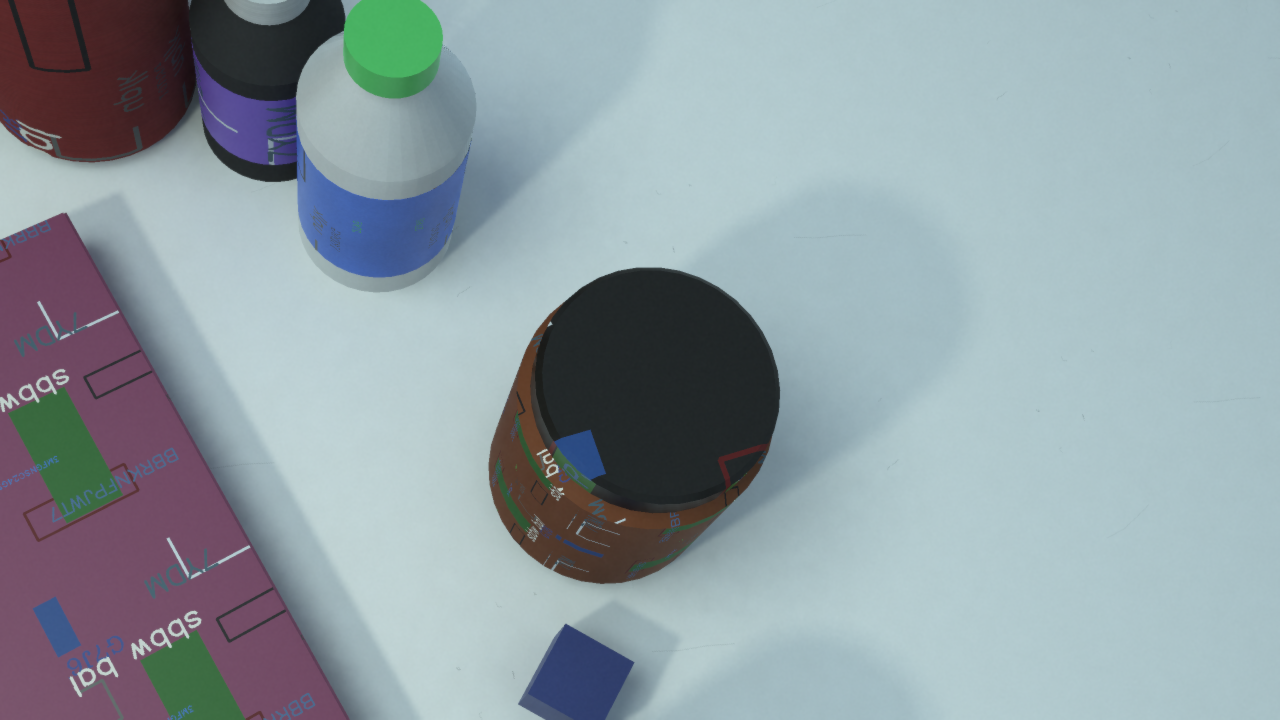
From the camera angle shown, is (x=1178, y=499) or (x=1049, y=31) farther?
(x=1049, y=31)

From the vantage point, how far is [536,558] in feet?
1.852

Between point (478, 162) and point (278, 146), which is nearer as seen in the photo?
point (278, 146)

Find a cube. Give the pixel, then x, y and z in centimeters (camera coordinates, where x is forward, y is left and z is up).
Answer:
(576, 679), at (53.4, 2.2, -10.9)

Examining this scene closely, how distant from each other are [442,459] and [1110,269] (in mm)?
296

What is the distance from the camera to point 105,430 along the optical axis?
20.80 inches

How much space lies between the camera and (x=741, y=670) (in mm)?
574

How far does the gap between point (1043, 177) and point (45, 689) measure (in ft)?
1.453

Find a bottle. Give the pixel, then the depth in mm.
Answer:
[382, 146], 499 mm

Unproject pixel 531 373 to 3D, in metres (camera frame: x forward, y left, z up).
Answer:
(0.496, 0.034, -0.004)

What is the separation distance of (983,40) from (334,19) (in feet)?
0.981

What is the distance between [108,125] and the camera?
0.562 m

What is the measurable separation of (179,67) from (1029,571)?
37.3cm

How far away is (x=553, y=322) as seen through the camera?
48.7cm

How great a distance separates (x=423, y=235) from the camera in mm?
558

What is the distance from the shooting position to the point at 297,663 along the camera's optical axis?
0.515 m

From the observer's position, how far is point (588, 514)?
0.491 metres

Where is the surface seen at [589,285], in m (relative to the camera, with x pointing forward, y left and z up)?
(0.493, 0.016, 0.024)

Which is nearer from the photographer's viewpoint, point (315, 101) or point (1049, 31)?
point (315, 101)
